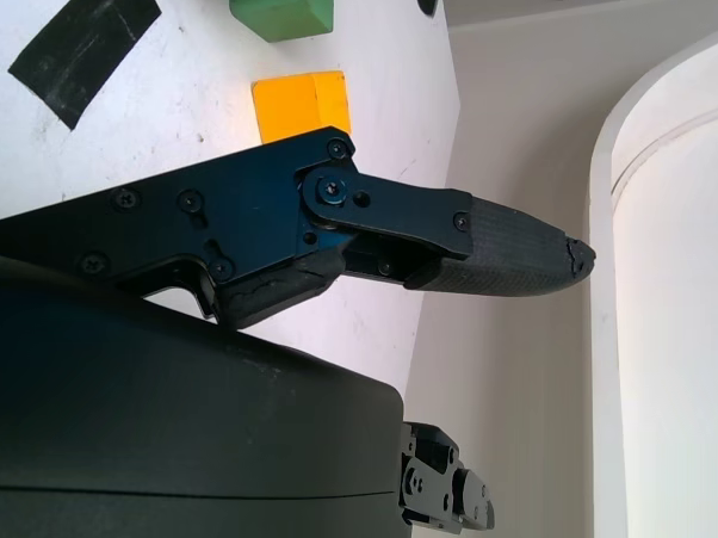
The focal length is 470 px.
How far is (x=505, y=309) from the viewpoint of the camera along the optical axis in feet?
1.93

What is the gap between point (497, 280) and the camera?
0.326ft

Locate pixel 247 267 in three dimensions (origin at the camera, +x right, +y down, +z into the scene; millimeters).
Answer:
(-19, 0, 80)

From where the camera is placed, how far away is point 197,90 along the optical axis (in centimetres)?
23.1

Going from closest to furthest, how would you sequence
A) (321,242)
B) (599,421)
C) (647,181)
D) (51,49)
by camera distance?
1. (321,242)
2. (51,49)
3. (599,421)
4. (647,181)

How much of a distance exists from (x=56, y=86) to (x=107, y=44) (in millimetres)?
31

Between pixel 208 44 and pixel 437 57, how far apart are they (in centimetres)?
44.8

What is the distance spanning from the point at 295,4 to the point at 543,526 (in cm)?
50.2

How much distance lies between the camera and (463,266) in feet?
0.31

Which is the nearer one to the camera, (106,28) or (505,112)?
(106,28)

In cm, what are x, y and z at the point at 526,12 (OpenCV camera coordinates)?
(30.9, -47.2, 85.8)

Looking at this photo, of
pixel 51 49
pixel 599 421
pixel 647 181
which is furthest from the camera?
pixel 647 181

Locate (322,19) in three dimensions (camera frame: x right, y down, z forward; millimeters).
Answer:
(-20, -139, 261)

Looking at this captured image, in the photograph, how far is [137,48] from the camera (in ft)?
0.65

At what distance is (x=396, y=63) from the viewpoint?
477mm

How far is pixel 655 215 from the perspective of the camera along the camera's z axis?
0.61 m

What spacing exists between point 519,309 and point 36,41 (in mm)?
538

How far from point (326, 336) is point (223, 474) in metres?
0.28

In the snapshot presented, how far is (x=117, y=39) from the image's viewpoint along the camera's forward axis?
19.1cm

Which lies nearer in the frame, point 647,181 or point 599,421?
point 599,421

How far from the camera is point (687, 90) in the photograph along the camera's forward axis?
621 millimetres

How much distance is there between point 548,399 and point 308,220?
0.51 meters

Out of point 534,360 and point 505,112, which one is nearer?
point 534,360
